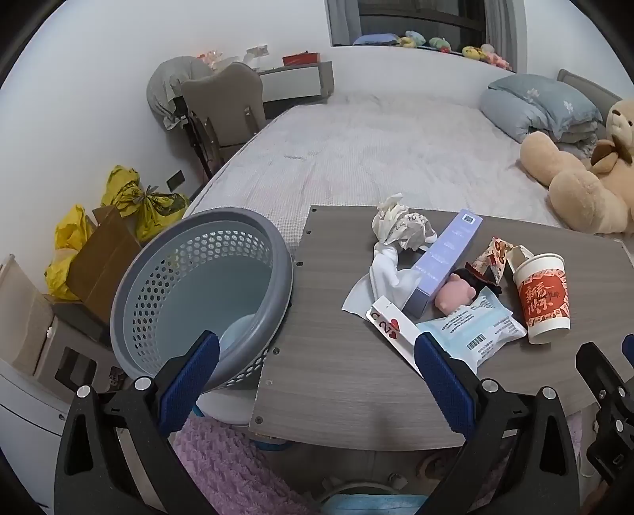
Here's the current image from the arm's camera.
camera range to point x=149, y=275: 32 cm
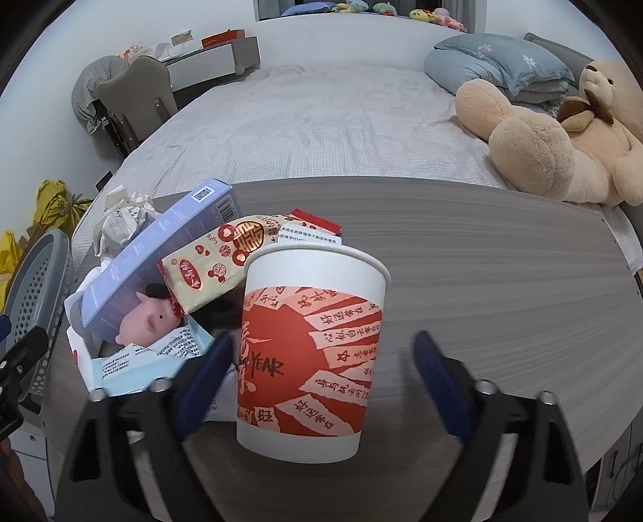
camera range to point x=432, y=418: 11 cm
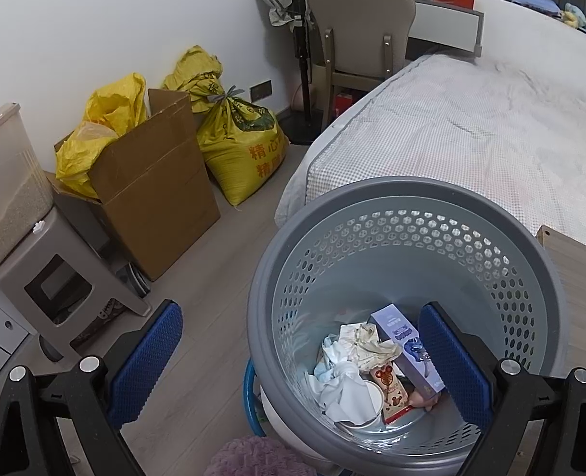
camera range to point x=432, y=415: 33 cm
